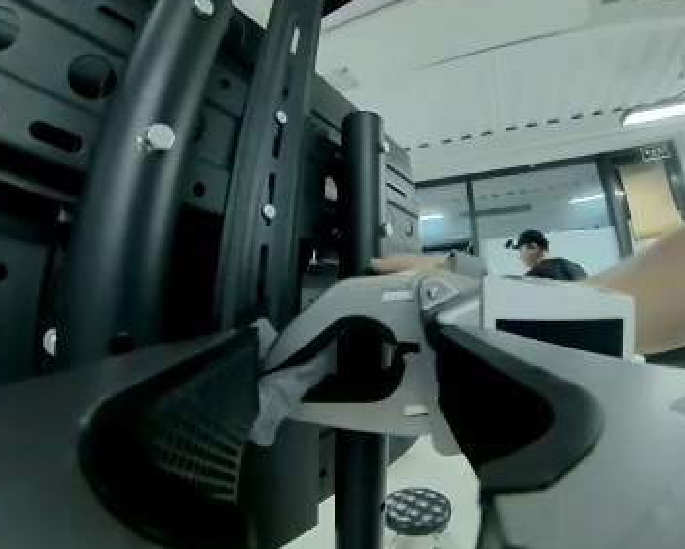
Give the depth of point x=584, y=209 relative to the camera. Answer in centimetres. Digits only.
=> 281.8
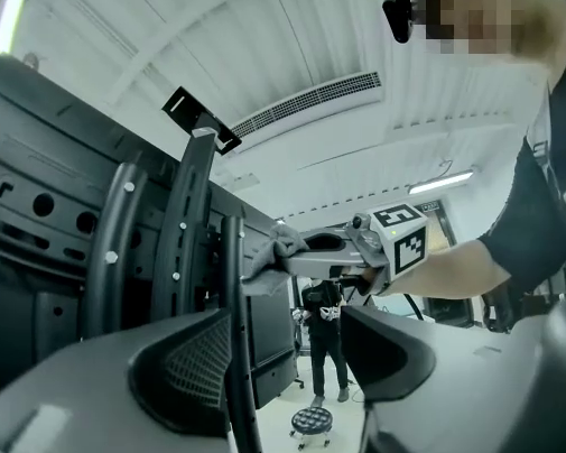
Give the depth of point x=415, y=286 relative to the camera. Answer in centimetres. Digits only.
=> 21.2
